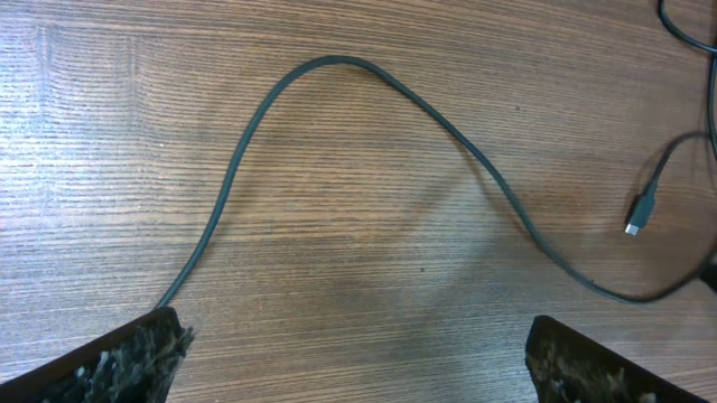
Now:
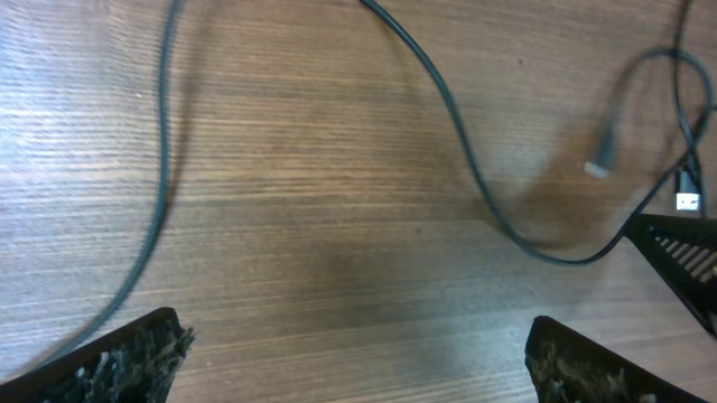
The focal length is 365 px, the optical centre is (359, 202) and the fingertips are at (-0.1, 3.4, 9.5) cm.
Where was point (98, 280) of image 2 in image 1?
[115, 317]
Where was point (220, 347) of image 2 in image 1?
[229, 384]
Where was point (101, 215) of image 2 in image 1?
[122, 255]
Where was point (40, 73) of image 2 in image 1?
[75, 126]
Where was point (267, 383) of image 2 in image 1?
out of view
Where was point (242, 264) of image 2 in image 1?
[252, 302]
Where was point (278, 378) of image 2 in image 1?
out of view
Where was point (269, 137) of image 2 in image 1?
[280, 181]
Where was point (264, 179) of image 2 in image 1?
[275, 221]
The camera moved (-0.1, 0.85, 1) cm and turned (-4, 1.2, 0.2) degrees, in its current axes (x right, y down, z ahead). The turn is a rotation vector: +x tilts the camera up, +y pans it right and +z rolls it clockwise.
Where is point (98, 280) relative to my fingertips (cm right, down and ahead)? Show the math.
In image 1: (115, 317)
Lens distortion: small
Without the rotation = (115, 317) rotated by (4, -1.2, -0.2) degrees = (109, 292)
Shift in y = 292 - 280 = 12 px
Pixels from centre = 292 - 202 = 90 px
Depth = (focal length × move down - pixels from centre × move ahead) / shift = (365 × 0.85 - 90 × 1) / 12 = (310.25 - 90) / 12 = 220.25 / 12 = 18.4 cm
Right of the camera ≈ -13.4 cm
Down from the camera ≈ 4.0 cm
Offset = (right, down, depth) - fingertips = (-13.4, 4.0, 18.4) - (-0.1, 3.4, 9.5) = (-13.3, 0.6, 8.9) cm
Would closing now pinch that exact spot? no
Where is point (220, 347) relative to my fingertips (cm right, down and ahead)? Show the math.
In image 1: (229, 384)
Lens distortion: small
Without the rotation = (229, 384) rotated by (4, -1.2, -0.2) degrees = (225, 355)
Shift in y = 355 - 347 = 8 px, too small to triangulate
Depth by eye ≈ 19.6 cm
Right of the camera = (x - centre x) × depth / focal length = (220 - 359) × 19.6 / 365 = -7.5 cm
Down from the camera = (y - centre y) × depth / focal length = (347 - 202) × 19.6 / 365 = 7.8 cm
Offset = (right, down, depth) - fingertips = (-7.5, 7.8, 19.6) - (-0.1, 3.4, 9.5) = (-7.4, 4.4, 10.1) cm
Would closing now pinch that exact spot? no
